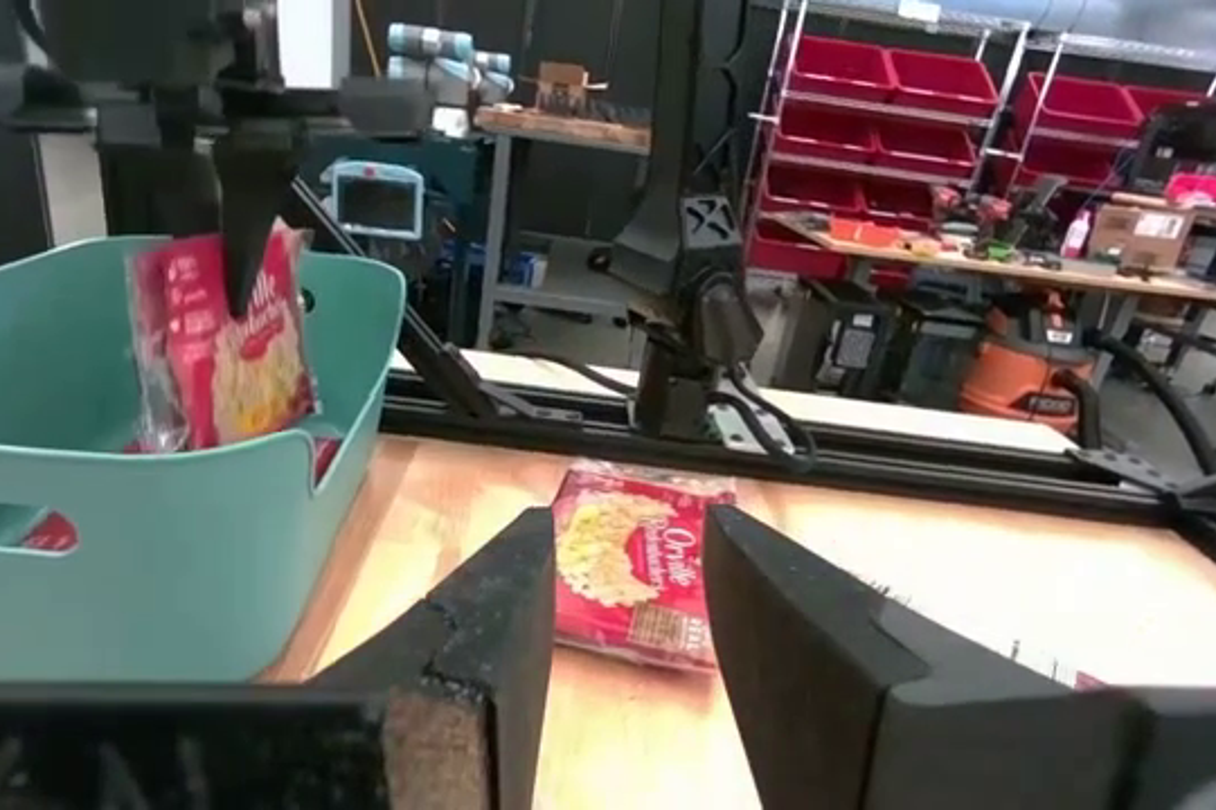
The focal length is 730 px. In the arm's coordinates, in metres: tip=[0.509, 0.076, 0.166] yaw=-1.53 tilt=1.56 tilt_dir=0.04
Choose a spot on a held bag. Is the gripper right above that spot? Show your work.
Held bag: pixel (235, 334)
Spot straight below the gripper: below the picture
Offset right in the picture ≈ -0.146 m
Offset up in the picture ≈ 0.210 m
Picture right, in the arm's axes = (cos(yaw), sin(yaw)) = (cos(-1.53), sin(-1.53)) = (0.041, -0.999)
Picture up, in the arm's axes = (-sin(yaw), cos(yaw)) = (0.999, 0.041)
Move = offset right * picture right + offset up * picture up = -0.146 * (0.041, -0.999) + 0.210 * (0.999, 0.041) = (0.204, 0.154) m
New position = tip + move = (0.509, 0.076) + (0.204, 0.154) = (0.713, 0.230) m
Length of the move = sqrt(0.204^2 + 0.154^2) = 0.256 m
Lined up (within 0.02 m)? 0.256 >= 0.02, so no
